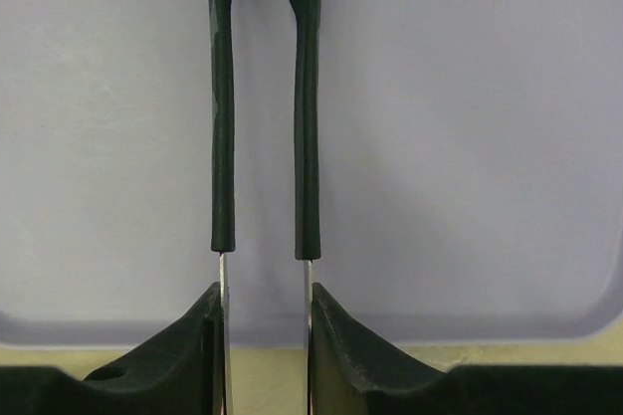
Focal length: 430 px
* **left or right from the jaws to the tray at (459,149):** right
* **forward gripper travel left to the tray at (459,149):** 0.067 m
